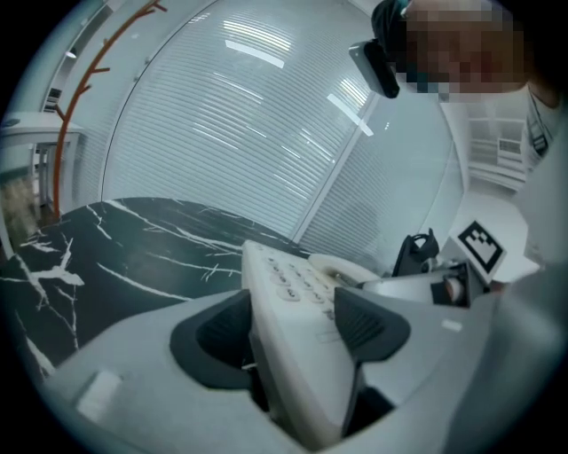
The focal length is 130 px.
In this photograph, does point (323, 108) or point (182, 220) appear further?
point (323, 108)

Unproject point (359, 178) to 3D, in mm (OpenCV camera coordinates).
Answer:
(382, -247, 624)

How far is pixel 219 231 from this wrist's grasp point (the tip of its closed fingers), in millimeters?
337

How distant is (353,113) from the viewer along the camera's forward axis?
0.517 metres

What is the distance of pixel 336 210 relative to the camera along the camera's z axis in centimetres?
64.2

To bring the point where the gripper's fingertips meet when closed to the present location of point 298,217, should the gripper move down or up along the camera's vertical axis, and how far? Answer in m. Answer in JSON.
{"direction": "up", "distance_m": 0.093}

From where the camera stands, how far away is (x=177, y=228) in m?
0.281

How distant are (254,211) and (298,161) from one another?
0.292 meters

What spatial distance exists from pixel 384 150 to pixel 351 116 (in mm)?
286

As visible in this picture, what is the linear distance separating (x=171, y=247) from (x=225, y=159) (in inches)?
15.99

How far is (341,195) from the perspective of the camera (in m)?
0.624

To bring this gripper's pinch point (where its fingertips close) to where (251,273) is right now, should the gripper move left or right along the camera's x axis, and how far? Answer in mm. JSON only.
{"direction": "left", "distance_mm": 36}

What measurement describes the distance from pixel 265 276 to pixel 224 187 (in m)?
0.514

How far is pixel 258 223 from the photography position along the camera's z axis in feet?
1.964

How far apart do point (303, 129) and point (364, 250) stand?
776 millimetres

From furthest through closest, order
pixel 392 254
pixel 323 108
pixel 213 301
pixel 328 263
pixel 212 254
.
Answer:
1. pixel 392 254
2. pixel 323 108
3. pixel 212 254
4. pixel 328 263
5. pixel 213 301

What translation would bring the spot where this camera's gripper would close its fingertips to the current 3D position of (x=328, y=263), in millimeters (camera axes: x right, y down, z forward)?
(39, -12, 30)

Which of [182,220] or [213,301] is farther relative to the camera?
[182,220]

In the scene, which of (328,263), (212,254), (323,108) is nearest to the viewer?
(328,263)

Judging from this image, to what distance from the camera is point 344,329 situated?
6.7 cm

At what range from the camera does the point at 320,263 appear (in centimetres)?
14.5

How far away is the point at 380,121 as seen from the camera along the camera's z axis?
1.823ft

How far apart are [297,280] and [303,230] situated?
0.522 m

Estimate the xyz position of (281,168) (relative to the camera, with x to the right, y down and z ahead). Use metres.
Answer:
(-0.019, -0.248, 0.544)

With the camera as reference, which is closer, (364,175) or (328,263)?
(328,263)

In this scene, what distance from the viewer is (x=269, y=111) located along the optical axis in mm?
449

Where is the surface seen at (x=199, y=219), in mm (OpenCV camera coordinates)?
(-268, -20, 370)
